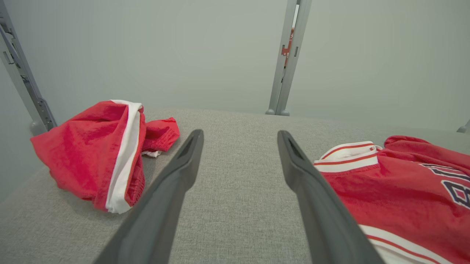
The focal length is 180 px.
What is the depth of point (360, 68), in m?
0.69
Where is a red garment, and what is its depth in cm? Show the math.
Position in the image: (89, 149)
Edge pixels: (70, 191), (127, 101)
Span in the image = √((127 − 70)² + (191 − 101)²) = 107 px
Real span ≈ 11.3 cm
Distance = focal length × real span ÷ span in the image = 180 × 11.3 ÷ 107 = 19.0 cm
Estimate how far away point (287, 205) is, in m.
0.22
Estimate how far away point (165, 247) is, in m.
0.06
